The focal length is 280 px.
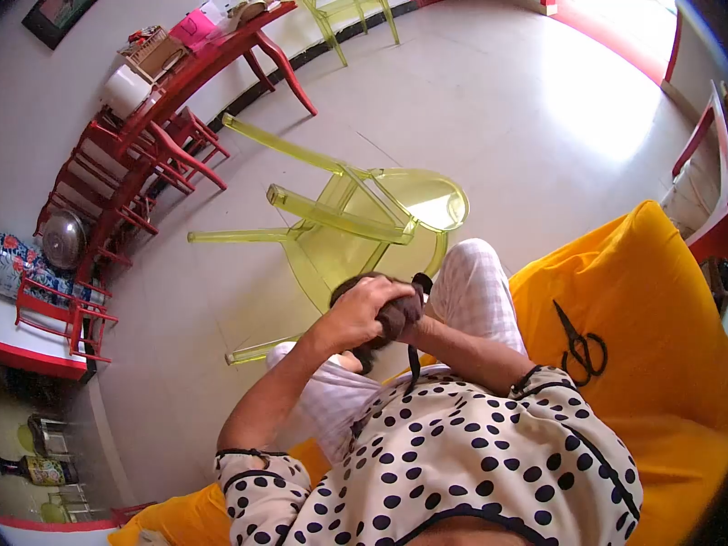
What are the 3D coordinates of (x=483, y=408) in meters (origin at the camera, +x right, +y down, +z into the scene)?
(0.134, 0.148, 0.261)

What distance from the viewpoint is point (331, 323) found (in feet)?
1.093

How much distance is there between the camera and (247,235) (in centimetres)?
108.4

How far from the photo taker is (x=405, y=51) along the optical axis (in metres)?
1.612

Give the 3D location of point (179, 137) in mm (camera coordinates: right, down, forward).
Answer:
(-1307, -988, 1504)

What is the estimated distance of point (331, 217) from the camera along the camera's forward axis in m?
0.586

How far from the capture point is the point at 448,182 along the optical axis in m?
1.119

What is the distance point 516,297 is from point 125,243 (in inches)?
102.89

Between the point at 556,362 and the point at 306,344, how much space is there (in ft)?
1.547

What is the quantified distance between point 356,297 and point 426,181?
905 mm

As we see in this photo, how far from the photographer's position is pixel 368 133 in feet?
4.702

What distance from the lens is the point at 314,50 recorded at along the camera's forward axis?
1.957 meters

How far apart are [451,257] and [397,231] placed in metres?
0.272

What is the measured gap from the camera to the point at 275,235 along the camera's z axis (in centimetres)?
110.4

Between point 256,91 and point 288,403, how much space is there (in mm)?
2551

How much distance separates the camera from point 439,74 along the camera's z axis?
54.68 inches

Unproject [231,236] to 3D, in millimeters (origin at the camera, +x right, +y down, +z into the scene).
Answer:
(-553, -156, 1069)
